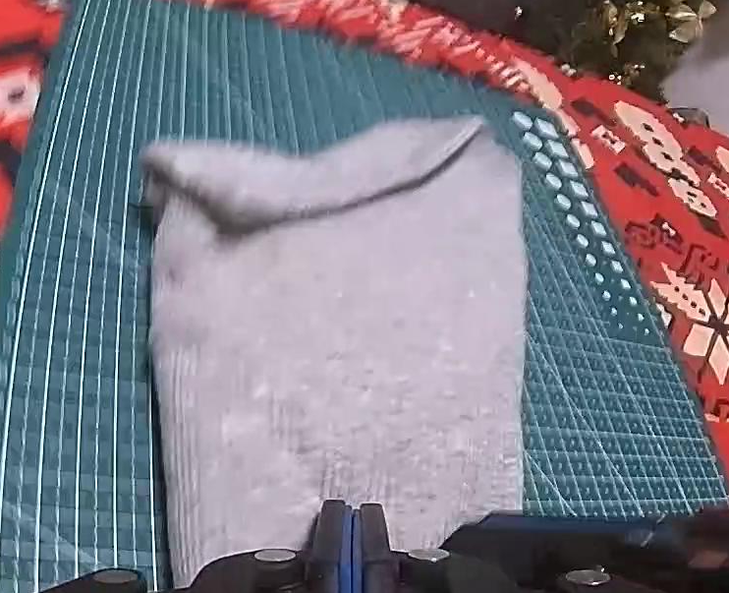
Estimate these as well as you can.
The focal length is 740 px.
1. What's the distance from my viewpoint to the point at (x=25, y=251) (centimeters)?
~21.1 centimeters
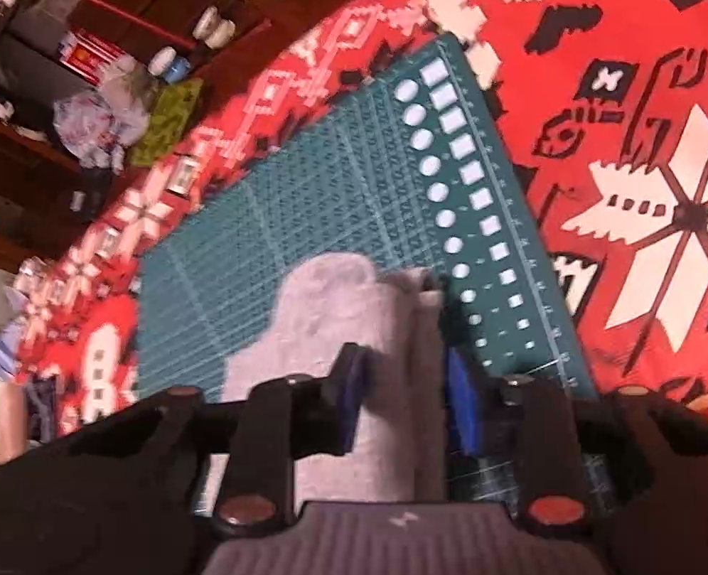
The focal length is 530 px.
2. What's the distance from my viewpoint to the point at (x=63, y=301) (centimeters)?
~51.2 centimeters
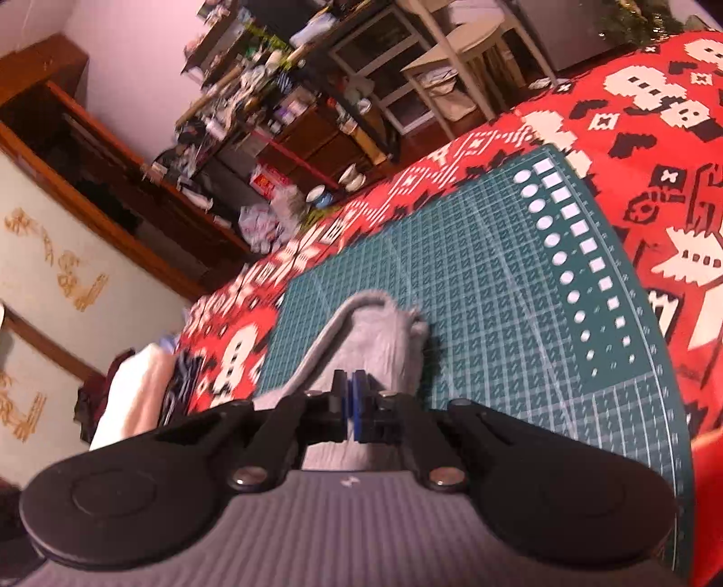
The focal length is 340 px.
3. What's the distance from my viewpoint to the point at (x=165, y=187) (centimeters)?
~182.8 centimeters
